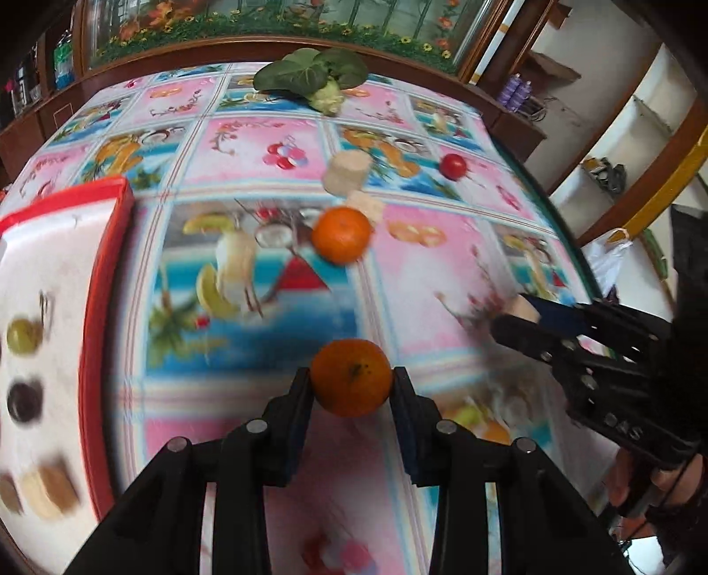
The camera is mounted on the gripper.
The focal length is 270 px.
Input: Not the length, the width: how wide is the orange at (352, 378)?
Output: 3.3 centimeters
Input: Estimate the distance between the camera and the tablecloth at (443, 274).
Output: 19.1 centimeters
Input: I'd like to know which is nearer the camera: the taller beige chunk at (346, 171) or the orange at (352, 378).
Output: the orange
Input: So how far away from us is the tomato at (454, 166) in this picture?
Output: 25.0 centimeters
